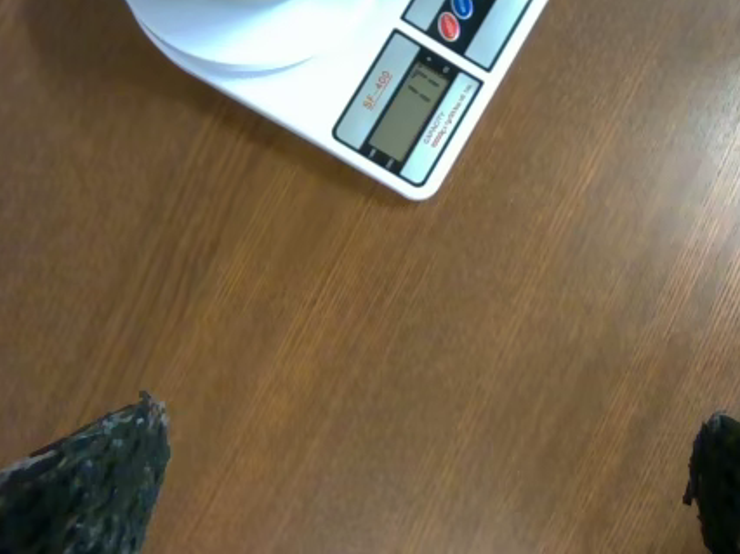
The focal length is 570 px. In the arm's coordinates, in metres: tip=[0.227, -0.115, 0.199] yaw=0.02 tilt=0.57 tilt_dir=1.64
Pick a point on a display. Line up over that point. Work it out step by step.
Display: at (416, 101)
Going straight down, the gripper lands at: (449, 349)
Error right in the image: about -0.018 m
Error up in the image: about 0.130 m
Image right, in the arm's axes = (cos(yaw), sin(yaw)) = (cos(0.02), sin(0.02)) = (1.000, 0.020)
Image up, in the arm's axes = (-sin(yaw), cos(yaw)) = (-0.020, 1.000)
Move = error right * image right + error up * image up = -0.018 * (1.000, 0.020) + 0.130 * (-0.020, 1.000) = (-0.021, 0.130) m
Target = tip + move = (0.227, -0.115) + (-0.021, 0.130) = (0.206, 0.015) m
Length of the move = sqrt((-0.021)^2 + 0.130^2) = 0.132 m
Already lined up (within 0.02 m)? 0.132 >= 0.02, so no
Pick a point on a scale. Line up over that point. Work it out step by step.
Scale: at (365, 59)
Going straight down, the gripper lands at: (449, 349)
Error right in the image: about -0.044 m
Error up in the image: about 0.152 m
Image right, in the arm's axes = (cos(yaw), sin(yaw)) = (cos(0.02), sin(0.02)) = (1.000, 0.020)
Image up, in the arm's axes = (-sin(yaw), cos(yaw)) = (-0.020, 1.000)
Move = error right * image right + error up * image up = -0.044 * (1.000, 0.020) + 0.152 * (-0.020, 1.000) = (-0.047, 0.151) m
Target = tip + move = (0.227, -0.115) + (-0.047, 0.151) = (0.180, 0.036) m
Length of the move = sqrt((-0.047)^2 + 0.151^2) = 0.158 m
Already lined up (within 0.02 m)? 0.158 >= 0.02, so no
